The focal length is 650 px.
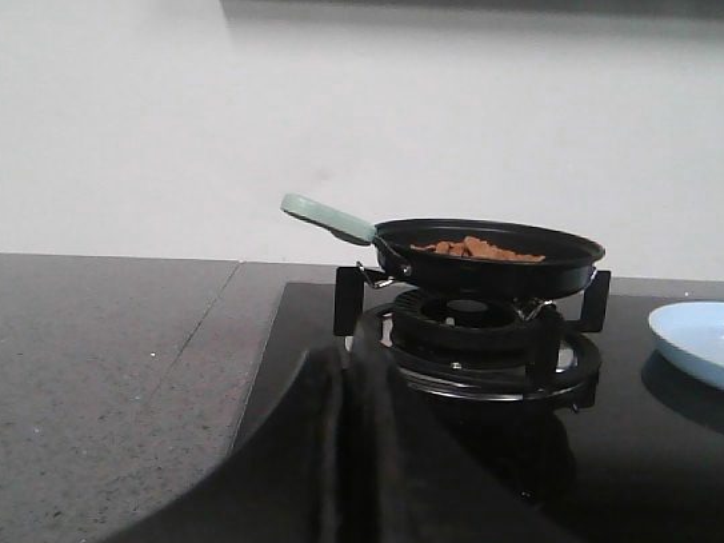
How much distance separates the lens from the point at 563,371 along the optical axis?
443 mm

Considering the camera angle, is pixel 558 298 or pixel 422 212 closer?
pixel 558 298

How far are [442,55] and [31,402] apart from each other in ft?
1.71

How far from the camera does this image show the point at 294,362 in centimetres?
46.7

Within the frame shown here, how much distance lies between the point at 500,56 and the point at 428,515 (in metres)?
0.70

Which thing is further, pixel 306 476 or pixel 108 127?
pixel 108 127

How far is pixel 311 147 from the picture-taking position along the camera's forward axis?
72.7 cm

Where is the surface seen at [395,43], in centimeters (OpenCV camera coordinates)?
(3.6, -24.6, 69.8)

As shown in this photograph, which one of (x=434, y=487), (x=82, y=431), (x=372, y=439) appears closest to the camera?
(x=434, y=487)

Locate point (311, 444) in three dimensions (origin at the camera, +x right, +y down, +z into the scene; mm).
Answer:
(-6, 21, 81)

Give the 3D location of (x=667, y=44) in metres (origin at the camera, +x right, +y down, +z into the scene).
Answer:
(0.330, -0.245, 0.707)

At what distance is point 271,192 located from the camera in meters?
0.74

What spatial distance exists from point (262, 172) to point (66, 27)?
252 mm

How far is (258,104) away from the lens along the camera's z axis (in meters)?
0.71

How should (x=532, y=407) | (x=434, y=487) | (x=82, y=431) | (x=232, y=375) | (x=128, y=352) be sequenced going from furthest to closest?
(x=128, y=352) → (x=232, y=375) → (x=532, y=407) → (x=82, y=431) → (x=434, y=487)

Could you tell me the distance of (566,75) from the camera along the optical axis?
28.08 inches

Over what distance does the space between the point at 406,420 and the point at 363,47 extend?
663mm

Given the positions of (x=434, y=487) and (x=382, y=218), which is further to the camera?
(x=382, y=218)

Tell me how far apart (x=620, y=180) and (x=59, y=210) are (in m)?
0.64

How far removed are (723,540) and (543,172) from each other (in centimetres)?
50.9

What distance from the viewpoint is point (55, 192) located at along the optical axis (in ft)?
2.39

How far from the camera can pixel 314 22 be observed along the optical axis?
689 millimetres

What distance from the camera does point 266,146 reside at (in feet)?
2.38
